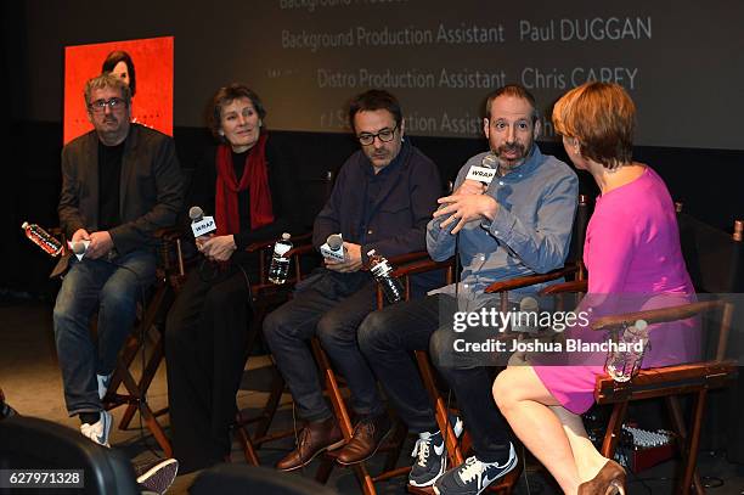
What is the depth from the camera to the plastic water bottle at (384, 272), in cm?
412.5
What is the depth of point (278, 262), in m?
4.551
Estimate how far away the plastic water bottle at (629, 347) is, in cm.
330.7
